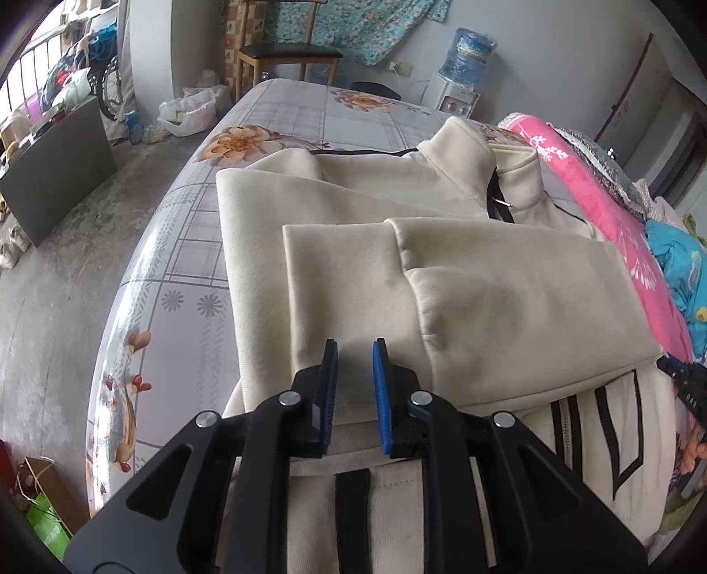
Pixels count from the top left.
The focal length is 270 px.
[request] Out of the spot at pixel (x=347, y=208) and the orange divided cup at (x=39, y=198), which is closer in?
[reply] not in frame
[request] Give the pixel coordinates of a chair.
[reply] (x=287, y=53)
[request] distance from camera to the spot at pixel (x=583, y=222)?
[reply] 12 inches
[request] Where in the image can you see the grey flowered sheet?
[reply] (x=186, y=265)
